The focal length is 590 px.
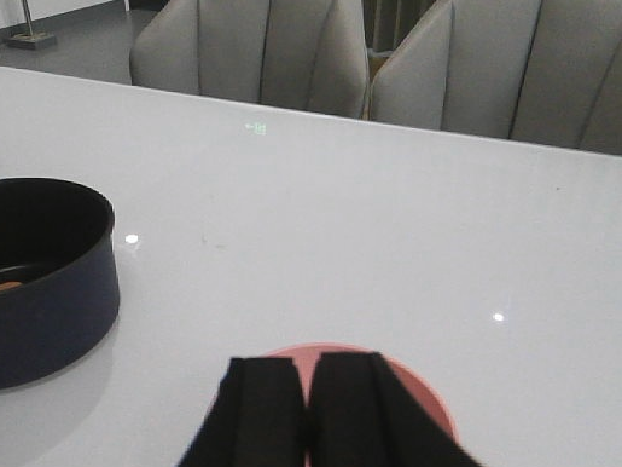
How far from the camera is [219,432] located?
88 mm

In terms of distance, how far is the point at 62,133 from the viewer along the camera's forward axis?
818 millimetres

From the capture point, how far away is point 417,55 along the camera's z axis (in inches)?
41.70

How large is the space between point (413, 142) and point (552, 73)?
380 millimetres

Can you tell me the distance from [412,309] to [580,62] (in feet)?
2.34

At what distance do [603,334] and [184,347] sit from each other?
332 mm

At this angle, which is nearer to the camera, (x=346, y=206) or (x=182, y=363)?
(x=182, y=363)

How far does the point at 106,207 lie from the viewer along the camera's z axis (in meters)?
0.45

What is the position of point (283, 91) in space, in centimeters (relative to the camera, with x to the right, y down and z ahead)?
(-5.7, -28.8, 120.7)

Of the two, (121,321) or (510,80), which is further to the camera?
(510,80)

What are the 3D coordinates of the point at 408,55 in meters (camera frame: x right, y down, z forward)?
(0.172, -0.313, 1.058)

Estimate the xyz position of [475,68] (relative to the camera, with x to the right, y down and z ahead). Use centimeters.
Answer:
(29.3, -29.4, 107.9)

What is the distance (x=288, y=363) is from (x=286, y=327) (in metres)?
0.37

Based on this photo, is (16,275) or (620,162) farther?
(620,162)

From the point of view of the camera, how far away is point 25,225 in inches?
20.21

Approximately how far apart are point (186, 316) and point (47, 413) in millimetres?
128

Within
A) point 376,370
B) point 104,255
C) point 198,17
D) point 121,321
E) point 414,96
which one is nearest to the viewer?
point 376,370

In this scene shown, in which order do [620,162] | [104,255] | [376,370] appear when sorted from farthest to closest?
[620,162] → [104,255] → [376,370]

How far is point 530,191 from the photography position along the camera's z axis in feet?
2.30

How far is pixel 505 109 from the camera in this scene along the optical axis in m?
1.09

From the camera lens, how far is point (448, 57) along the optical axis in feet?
3.54

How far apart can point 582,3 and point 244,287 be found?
83.1cm

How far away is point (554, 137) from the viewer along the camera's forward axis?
1.05 m
